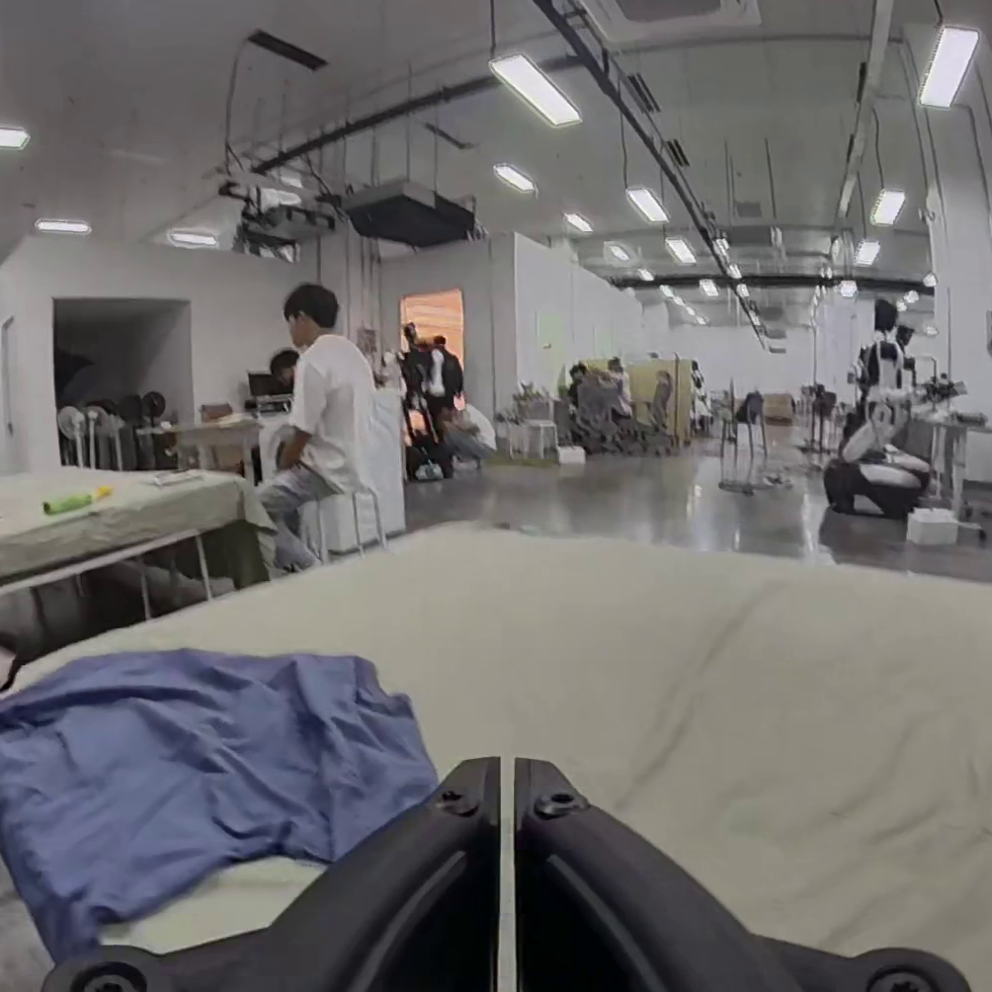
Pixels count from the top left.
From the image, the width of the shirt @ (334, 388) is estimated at 0.28 metres.
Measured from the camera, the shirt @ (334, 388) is 1.99 metres away.
